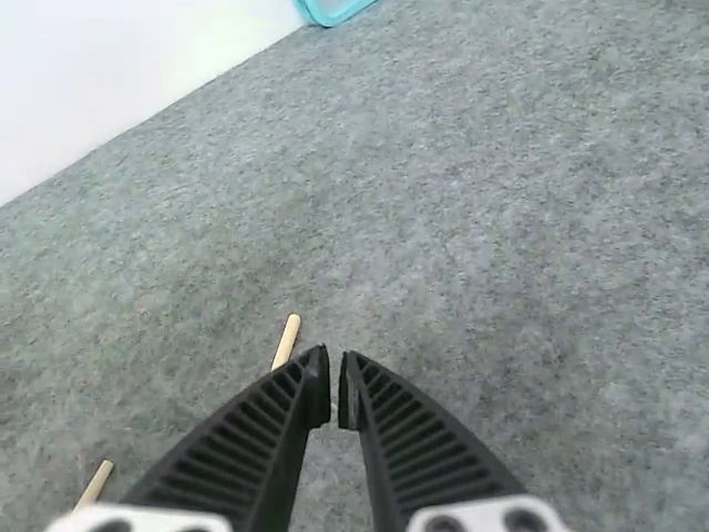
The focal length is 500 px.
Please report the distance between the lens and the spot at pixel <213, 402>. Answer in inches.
8 inches

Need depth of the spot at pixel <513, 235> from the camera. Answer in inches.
9 inches

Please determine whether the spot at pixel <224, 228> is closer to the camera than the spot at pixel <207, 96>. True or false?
true

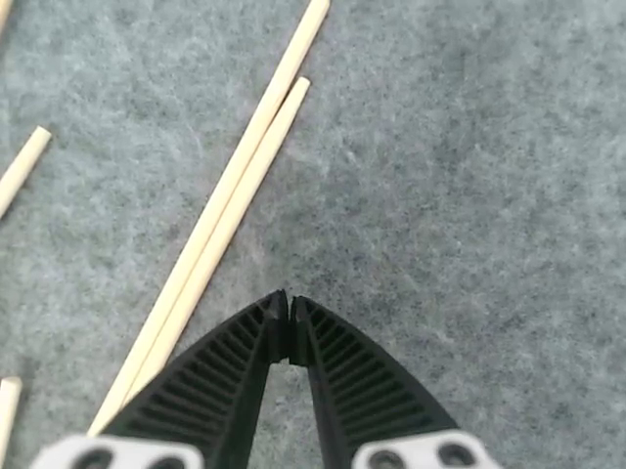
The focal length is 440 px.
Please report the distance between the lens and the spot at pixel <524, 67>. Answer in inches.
5 inches

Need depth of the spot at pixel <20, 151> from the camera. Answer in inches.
6 inches

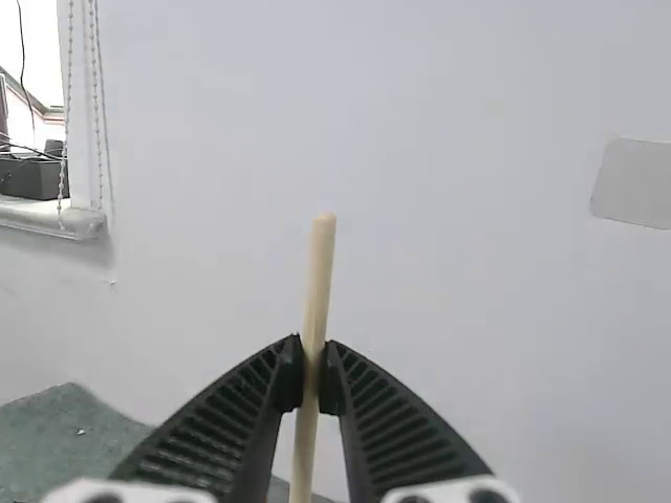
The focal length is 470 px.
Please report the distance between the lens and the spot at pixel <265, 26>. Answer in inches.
18 inches

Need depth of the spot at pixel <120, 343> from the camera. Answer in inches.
25 inches

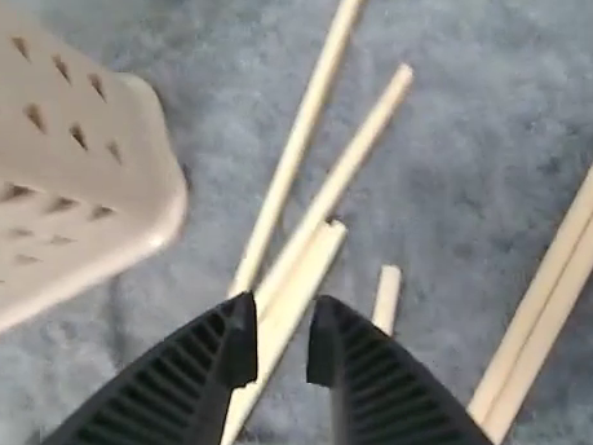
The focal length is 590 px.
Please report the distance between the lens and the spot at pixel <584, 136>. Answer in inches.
6 inches

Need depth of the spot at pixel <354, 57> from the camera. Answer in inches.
7 inches

